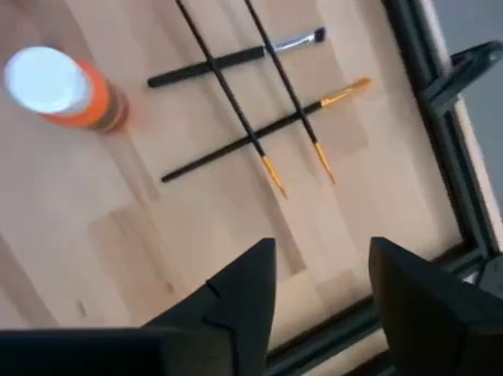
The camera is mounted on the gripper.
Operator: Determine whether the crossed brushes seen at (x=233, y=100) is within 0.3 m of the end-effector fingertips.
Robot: yes
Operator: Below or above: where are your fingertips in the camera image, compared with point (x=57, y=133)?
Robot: In the camera image, the fingertips are below point (x=57, y=133).
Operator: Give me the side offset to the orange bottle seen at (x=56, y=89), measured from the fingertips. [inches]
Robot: I'd say 4.3 in left.
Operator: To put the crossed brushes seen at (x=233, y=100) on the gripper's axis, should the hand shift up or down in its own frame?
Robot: It's up.
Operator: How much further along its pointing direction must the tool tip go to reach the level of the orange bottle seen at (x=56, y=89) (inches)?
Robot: Around 2.3 in to go.
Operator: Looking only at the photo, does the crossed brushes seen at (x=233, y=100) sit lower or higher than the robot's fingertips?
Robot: In the photo, the crossed brushes seen at (x=233, y=100) appears higher than the robot's fingertips.
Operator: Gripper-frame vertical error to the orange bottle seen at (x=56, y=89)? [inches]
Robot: You'd move 1.8 in up.
